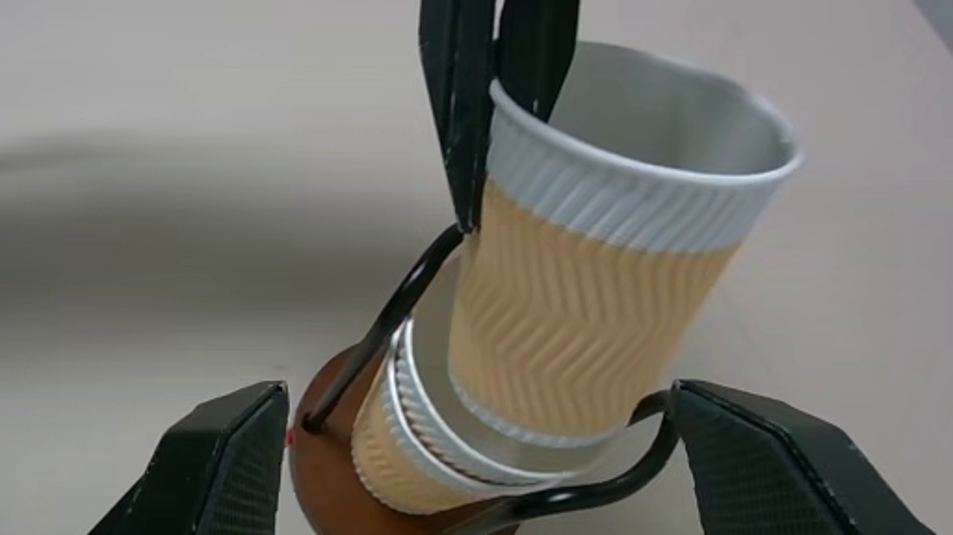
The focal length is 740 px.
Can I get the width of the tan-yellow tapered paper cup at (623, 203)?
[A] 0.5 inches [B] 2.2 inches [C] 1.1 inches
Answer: B
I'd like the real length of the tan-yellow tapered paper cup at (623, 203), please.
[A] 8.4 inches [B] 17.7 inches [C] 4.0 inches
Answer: C
